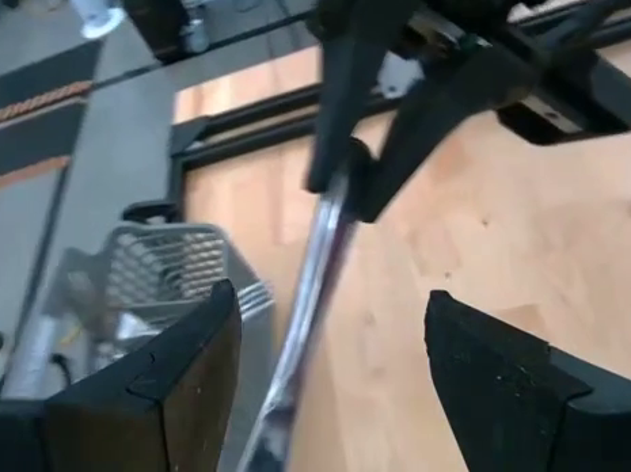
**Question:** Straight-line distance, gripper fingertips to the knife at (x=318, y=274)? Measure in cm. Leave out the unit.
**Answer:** 4.6

